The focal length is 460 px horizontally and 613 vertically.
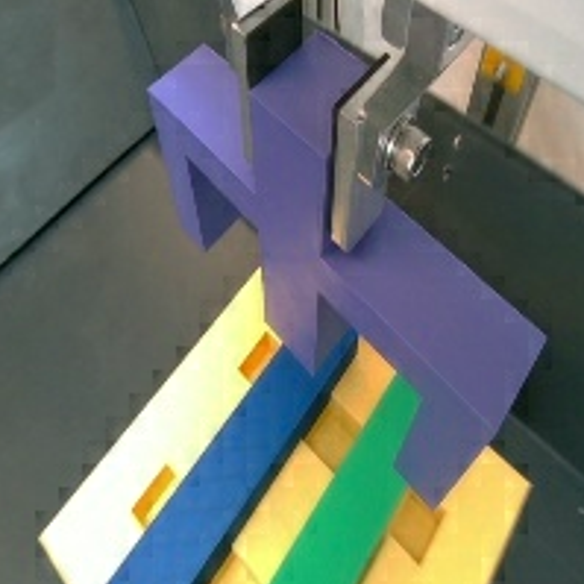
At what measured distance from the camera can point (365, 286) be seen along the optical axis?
147 millimetres

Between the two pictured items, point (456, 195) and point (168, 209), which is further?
point (168, 209)

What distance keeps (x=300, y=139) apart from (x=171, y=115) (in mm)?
79

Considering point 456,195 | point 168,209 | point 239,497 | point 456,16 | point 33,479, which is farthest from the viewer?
point 168,209

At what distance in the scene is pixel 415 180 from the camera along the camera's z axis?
1.187ft

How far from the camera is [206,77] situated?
7.45 inches

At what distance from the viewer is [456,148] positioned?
1.069 feet

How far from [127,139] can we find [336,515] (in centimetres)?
39.1

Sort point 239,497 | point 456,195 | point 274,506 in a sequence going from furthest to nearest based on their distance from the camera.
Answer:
1. point 456,195
2. point 274,506
3. point 239,497

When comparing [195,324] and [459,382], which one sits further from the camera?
[195,324]

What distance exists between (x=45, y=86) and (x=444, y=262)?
0.470m

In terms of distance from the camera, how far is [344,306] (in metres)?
0.156

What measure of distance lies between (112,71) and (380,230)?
1.473 ft

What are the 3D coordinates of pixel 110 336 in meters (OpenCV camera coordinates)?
(-0.167, 0.030, 0.419)

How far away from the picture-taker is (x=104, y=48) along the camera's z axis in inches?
19.60

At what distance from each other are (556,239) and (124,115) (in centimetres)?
43.6

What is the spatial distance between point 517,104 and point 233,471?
28.6cm

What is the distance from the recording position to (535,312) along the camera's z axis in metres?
0.335

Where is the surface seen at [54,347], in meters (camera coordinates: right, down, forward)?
(-0.218, 0.038, 0.415)

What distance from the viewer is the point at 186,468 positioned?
0.314 meters

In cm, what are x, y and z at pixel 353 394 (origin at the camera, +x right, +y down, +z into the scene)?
(4.5, 5.6, 33.5)

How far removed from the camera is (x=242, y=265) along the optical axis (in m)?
0.450

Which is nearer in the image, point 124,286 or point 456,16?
point 456,16
